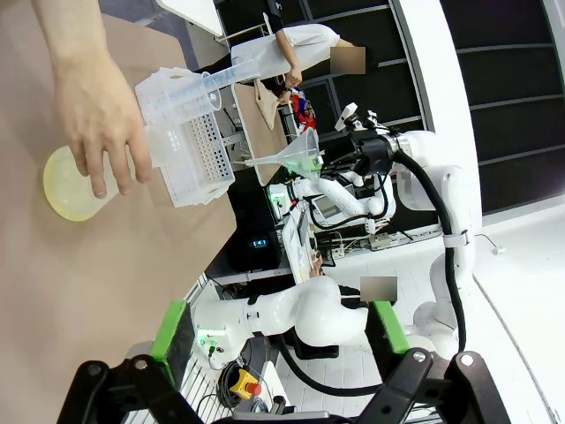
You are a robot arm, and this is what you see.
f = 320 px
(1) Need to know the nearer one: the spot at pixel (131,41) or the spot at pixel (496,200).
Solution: The spot at pixel (131,41)
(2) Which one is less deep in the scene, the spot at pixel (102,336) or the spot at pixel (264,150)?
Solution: The spot at pixel (102,336)
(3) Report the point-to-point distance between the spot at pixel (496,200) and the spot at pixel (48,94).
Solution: 5.33 m
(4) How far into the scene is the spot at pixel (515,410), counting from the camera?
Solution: 1.67 m
